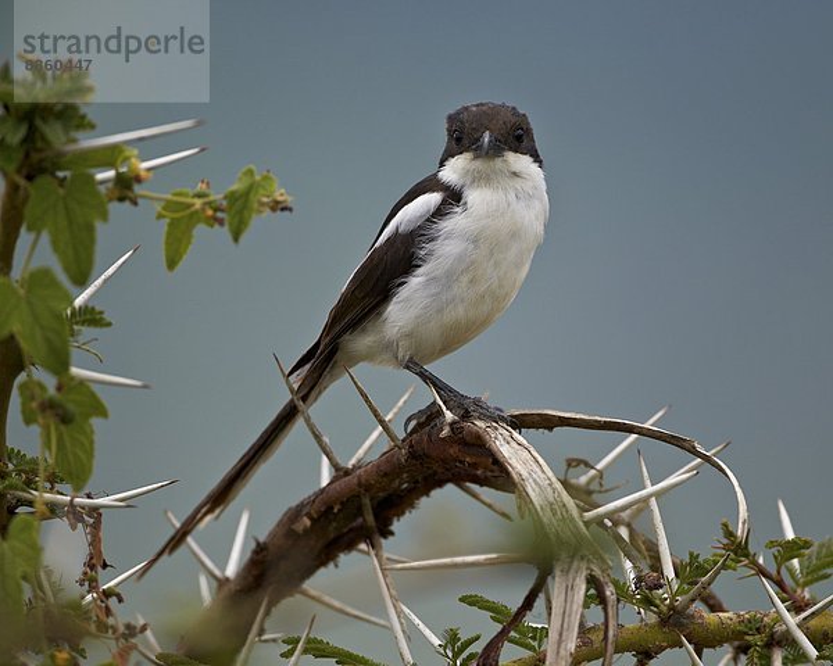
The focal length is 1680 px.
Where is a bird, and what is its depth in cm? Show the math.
Location: (422, 276)
Edge pixels: (143, 572), (535, 143)
Size in the image = sqrt((535 - 143)**2 + (572 - 143)**2) = 581 px
True size ~ 20.0 cm
Depth = focal length * true size / size in the image = 1680 * 20.0 / 581 = 57.8 cm
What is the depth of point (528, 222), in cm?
57.4
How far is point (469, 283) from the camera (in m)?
0.562
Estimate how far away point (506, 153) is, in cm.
58.9
